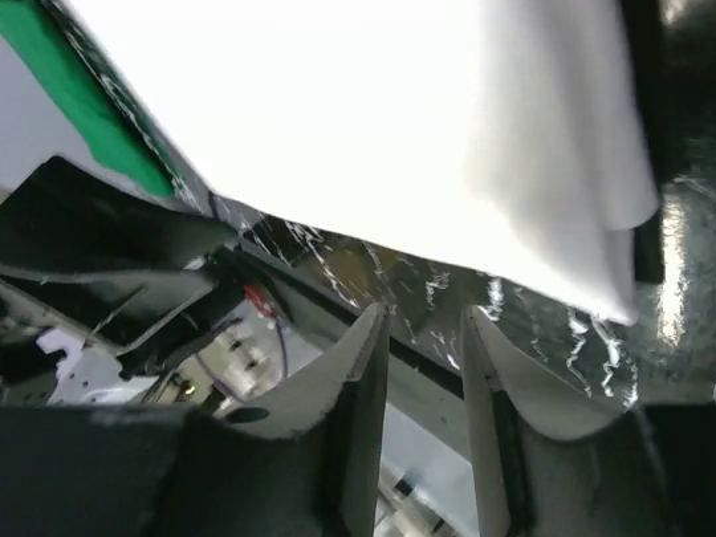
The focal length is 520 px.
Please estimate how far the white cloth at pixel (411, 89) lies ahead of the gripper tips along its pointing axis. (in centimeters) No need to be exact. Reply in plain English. Only counting the approach direction, the white cloth at pixel (411, 89) is forward of the fingertip plane by 4 cm.
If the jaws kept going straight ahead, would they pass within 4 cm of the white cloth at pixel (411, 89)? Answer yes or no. no
